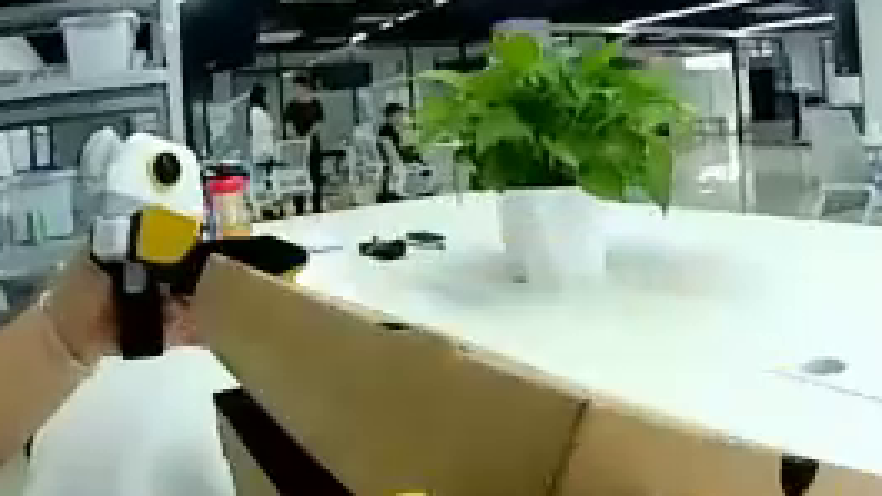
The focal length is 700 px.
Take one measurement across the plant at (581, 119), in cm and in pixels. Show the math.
True span ≈ 36.0 cm
Edges: (421, 101), (688, 131)
Span in the image = √((688 − 421)² + (131 − 101)²) = 269 px
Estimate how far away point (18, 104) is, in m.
2.211
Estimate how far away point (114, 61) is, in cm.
225.2
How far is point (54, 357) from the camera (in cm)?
37.3
